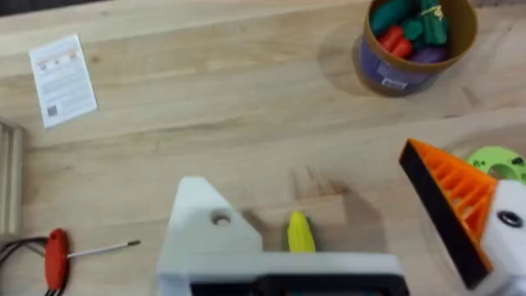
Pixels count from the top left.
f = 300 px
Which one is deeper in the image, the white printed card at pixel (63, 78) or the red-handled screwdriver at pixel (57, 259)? the white printed card
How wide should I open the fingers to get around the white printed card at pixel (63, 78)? ~9.9 cm
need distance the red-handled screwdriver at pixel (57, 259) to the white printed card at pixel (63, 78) ~32.4 cm
